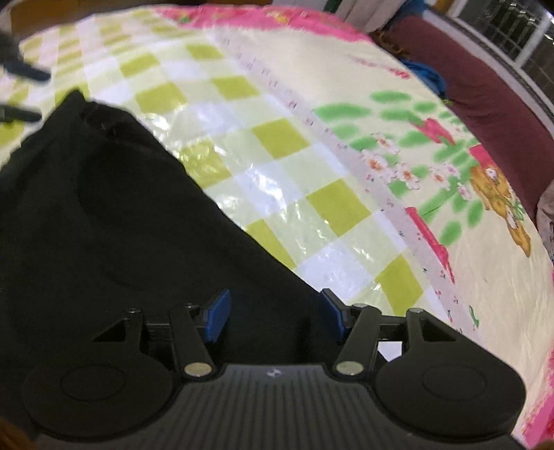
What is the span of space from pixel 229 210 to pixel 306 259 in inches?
3.06

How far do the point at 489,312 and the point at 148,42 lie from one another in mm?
674

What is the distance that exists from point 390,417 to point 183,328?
2.58 inches

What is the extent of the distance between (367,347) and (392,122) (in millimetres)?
447

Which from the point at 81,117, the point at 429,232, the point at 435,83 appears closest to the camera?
the point at 81,117

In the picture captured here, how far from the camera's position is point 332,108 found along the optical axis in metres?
0.354

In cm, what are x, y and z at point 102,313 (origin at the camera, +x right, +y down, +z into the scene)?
(-11.9, 5.8, 14.4)

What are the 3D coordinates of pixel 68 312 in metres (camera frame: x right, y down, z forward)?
(-0.145, 0.058, 0.133)

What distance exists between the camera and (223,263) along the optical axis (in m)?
0.194

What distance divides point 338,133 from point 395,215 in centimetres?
13.5

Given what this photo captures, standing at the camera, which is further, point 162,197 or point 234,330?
point 162,197

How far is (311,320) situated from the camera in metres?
0.169

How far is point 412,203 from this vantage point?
295mm

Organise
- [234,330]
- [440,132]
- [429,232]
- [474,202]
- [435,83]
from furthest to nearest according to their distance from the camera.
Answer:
[435,83]
[440,132]
[474,202]
[429,232]
[234,330]

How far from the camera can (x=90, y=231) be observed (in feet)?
0.552

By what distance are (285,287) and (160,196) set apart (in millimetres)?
128

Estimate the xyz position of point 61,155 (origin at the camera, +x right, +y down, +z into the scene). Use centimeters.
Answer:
(-20.0, -7.0, 17.6)

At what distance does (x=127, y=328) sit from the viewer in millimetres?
72

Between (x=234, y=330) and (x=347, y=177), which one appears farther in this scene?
(x=347, y=177)

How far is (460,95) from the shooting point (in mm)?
1186

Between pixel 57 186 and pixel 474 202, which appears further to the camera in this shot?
pixel 474 202

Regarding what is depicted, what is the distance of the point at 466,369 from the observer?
0.045 metres

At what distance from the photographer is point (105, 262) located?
6.46 inches
